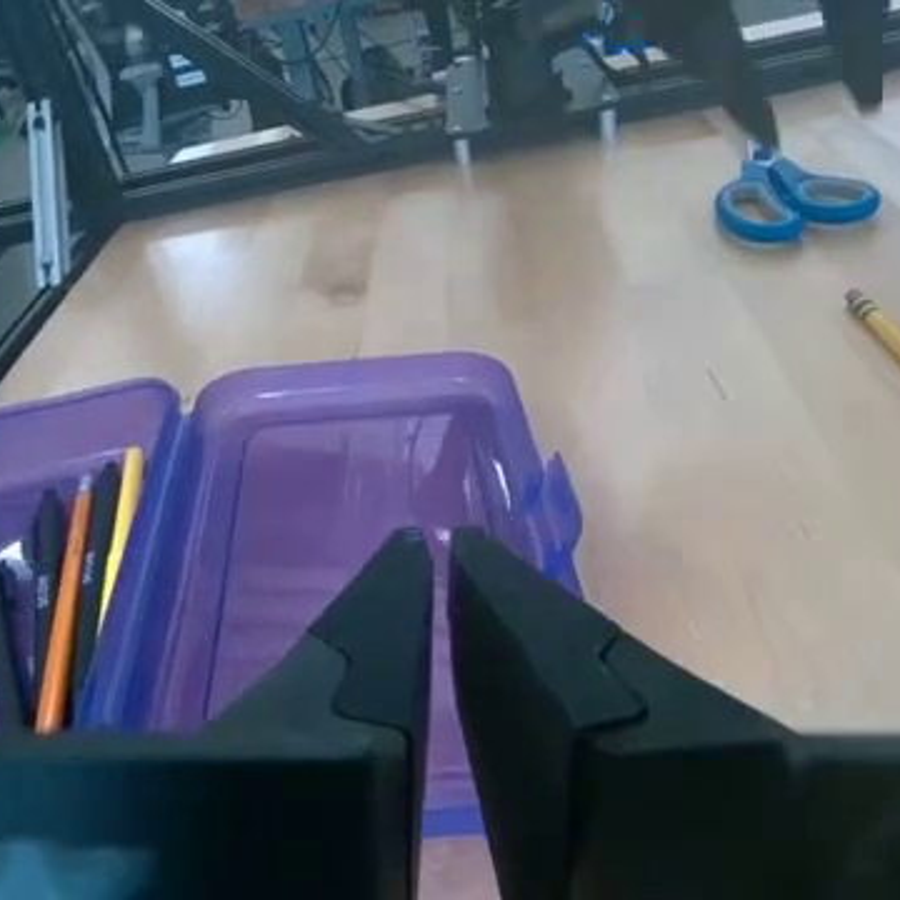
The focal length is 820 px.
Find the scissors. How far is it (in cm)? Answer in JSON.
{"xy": [781, 198], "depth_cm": 42.1}
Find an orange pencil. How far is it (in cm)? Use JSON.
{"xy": [66, 616], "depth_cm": 29.4}
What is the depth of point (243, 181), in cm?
62.0
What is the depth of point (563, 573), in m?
0.26
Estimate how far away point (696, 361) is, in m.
0.35
